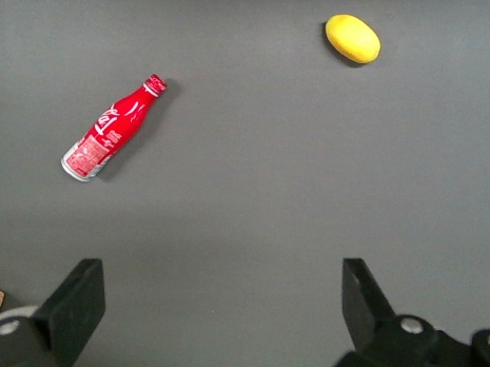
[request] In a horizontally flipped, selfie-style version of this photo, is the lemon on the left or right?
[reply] left
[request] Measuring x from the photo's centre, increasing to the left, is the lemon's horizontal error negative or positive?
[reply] negative
